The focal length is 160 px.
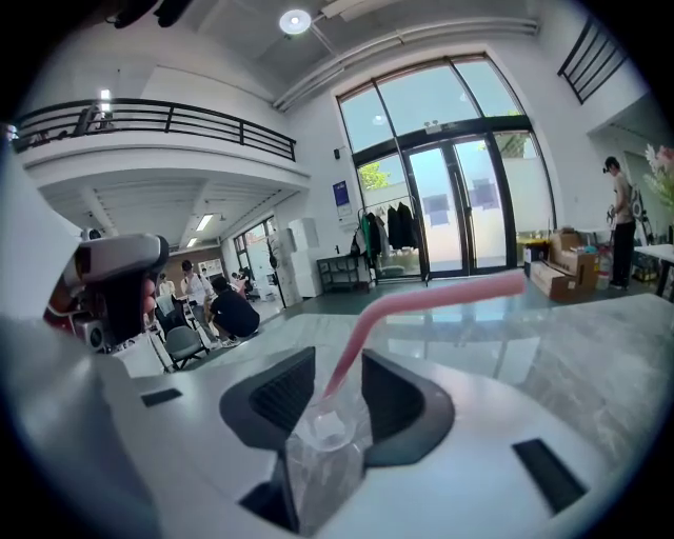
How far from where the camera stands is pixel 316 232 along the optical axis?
334.9 cm

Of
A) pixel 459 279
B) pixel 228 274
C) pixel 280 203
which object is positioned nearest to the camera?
pixel 459 279

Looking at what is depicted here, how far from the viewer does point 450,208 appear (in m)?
2.269

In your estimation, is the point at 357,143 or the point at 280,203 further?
the point at 280,203

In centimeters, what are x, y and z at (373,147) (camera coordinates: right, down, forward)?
(63.1, -231.4, 252.8)

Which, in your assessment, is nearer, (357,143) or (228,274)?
(357,143)

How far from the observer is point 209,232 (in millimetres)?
4513

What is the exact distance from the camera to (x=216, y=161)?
5.444 ft

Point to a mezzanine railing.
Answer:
(158, 113)

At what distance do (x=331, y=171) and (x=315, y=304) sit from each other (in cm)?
262.5

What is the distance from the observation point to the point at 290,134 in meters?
3.012

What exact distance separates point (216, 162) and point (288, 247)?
7.147 ft

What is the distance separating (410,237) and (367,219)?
2.513ft

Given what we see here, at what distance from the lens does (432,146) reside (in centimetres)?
209.3

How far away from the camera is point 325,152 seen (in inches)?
108.65

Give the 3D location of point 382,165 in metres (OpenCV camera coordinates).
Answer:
(0.799, -1.950, 2.592)

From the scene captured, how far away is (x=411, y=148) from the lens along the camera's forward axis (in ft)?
7.417

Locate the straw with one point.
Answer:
(443, 295)

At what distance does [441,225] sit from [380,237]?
3.707 feet
